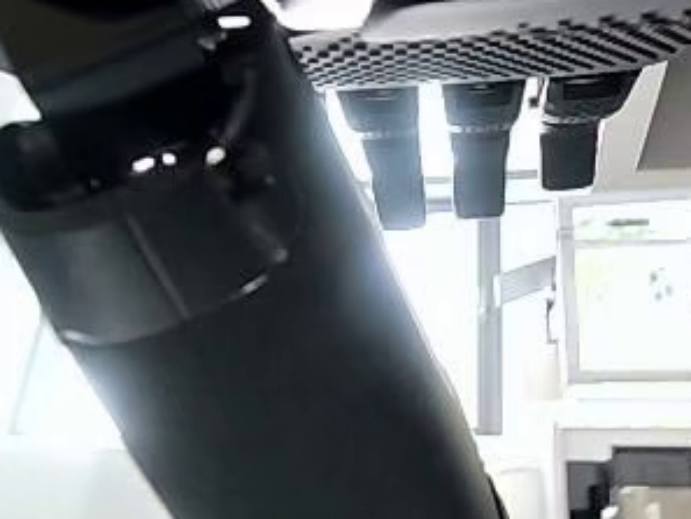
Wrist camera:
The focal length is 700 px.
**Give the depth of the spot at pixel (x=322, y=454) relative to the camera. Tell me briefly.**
In camera coordinates, the spot at pixel (x=322, y=454) has a depth of 67 millimetres.

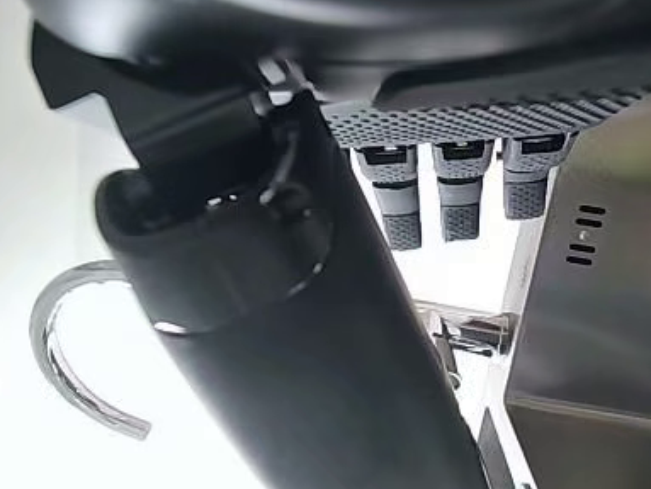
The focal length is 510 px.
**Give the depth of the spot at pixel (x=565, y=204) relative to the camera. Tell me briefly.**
In camera coordinates, the spot at pixel (x=565, y=204) has a depth of 346 millimetres.

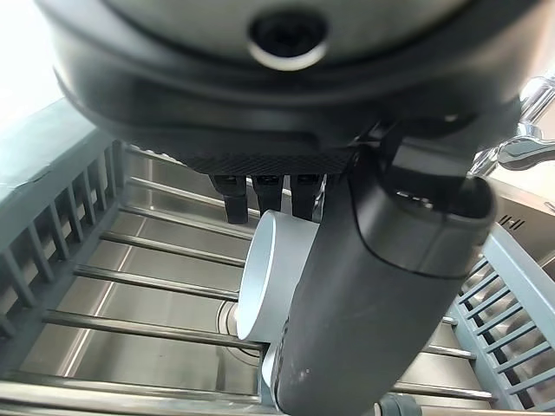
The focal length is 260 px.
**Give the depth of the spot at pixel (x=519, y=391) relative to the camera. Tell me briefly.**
In camera coordinates, the spot at pixel (x=519, y=391) has a depth of 188 millimetres.

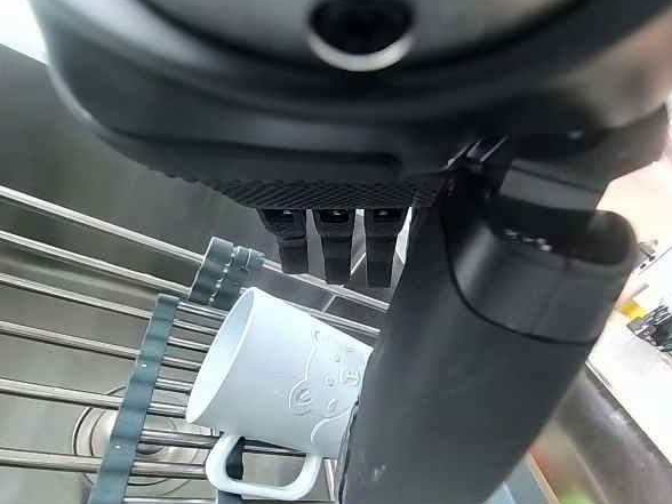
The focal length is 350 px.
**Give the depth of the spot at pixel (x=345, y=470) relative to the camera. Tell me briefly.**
In camera coordinates, the spot at pixel (x=345, y=470) has a depth of 102 millimetres.

